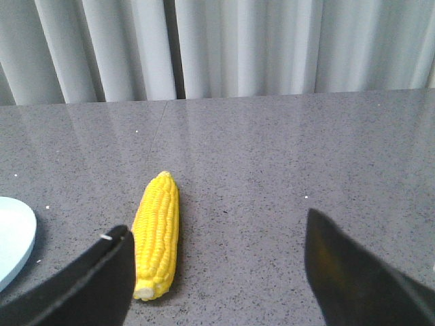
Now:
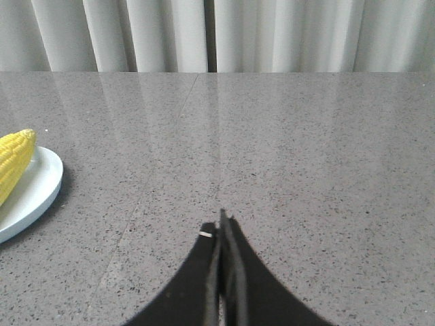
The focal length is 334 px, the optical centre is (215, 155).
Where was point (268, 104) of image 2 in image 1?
[236, 133]
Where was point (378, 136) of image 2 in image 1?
[339, 162]
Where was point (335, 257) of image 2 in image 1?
[303, 296]
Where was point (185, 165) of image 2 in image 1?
hidden
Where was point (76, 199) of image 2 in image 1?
[51, 252]
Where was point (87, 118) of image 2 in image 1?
[57, 158]
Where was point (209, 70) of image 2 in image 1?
[178, 97]
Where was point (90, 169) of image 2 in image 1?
[63, 217]
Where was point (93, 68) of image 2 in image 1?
[60, 100]
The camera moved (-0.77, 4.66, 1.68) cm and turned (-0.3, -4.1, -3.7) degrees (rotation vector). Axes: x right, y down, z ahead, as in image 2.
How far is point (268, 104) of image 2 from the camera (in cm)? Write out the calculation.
In image 1: (236, 133)
Lens distortion: small
Without the rotation = (236, 133) rotated by (0.3, 4.1, 3.7) degrees = (262, 133)
Parallax in y = 133 - 104 = 29 px
Pixels from centre = 133 - 155 = -22 px
Depth = (focal length * move down - pixels from centre * move ahead) / parallax = (334 * 4.66 - (-22) * 1.68) / 29 = (1556.44 - (-36.96)) / 29 = 1593.4 / 29 = 54.9 cm
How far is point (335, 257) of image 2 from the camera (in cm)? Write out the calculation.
In image 1: (303, 296)
Lens distortion: small
Without the rotation = (303, 296) rotated by (0.3, 4.1, 3.7) degrees = (319, 303)
Parallax in y = 303 - 257 = 46 px
Pixels from centre = 303 - 155 = 148 px
Depth = (focal length * move down - pixels from centre * move ahead) / parallax = (334 * 4.66 - 148 * 1.68) / 46 = (1556.44 - 248.64) / 46 = 1307.8 / 46 = 28.4 cm
